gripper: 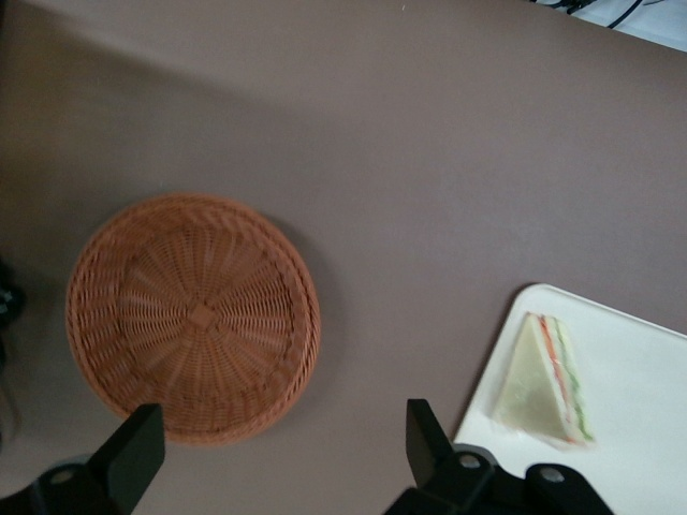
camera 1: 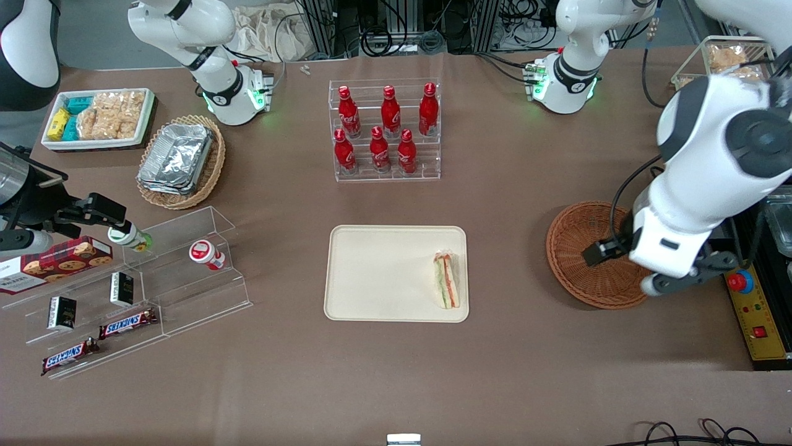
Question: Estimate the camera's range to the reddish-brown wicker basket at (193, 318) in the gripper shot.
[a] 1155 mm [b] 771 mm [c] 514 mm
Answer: [c]

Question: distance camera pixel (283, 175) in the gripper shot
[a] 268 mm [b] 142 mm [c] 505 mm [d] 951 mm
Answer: [c]

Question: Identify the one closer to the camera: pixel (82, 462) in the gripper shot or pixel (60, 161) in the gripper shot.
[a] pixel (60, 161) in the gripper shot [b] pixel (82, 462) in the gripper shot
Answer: [b]

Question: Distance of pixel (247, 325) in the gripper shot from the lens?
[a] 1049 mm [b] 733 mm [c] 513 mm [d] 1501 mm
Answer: [c]

